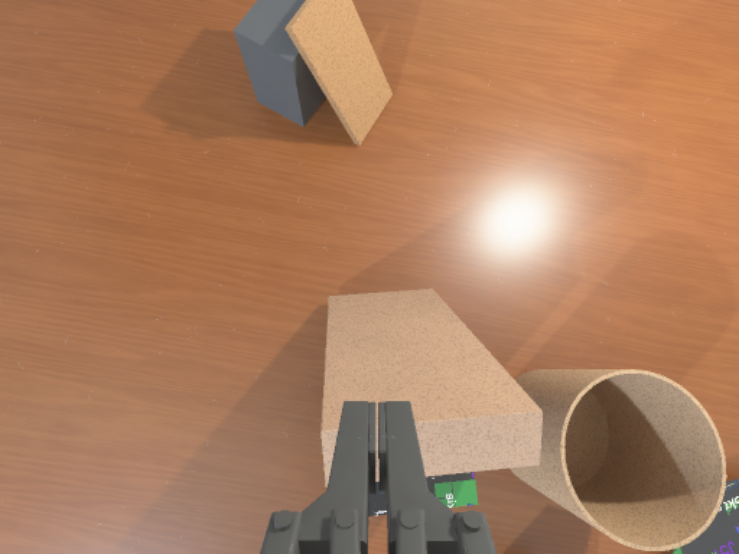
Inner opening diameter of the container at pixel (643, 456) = 11.9cm
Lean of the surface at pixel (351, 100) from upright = 30°
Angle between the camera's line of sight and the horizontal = 77°
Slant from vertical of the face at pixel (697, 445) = 0°
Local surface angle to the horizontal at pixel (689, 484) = 90°
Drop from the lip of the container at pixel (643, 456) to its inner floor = 13.5cm
